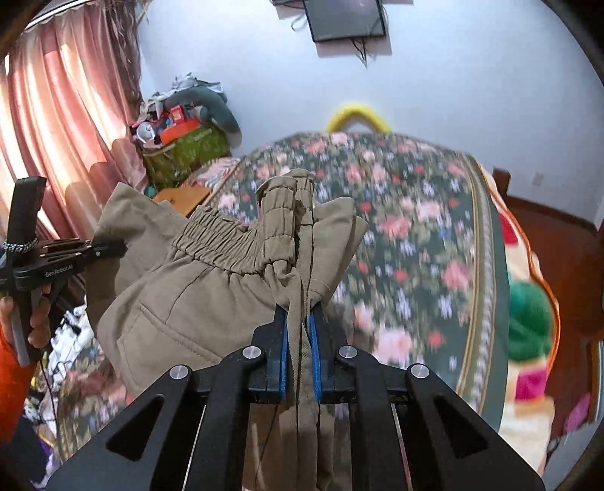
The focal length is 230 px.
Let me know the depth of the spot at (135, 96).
128.7 cm
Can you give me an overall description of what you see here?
A khaki garment with a gathered waist is being held up in a bedroom, over a bed with a dark green floral cover. Pinkish curtains hang on the left near a pile of assorted items, and a dark screen-like panel is on the pale wall. Another black gripper, held by a hand, reaches in from the left.
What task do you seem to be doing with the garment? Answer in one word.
Folding
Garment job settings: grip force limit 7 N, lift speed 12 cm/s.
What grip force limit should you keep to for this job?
The grip force limit is 7 N.
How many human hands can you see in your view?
You can see one human hand, at the left.
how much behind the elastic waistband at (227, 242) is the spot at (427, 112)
78.2 cm
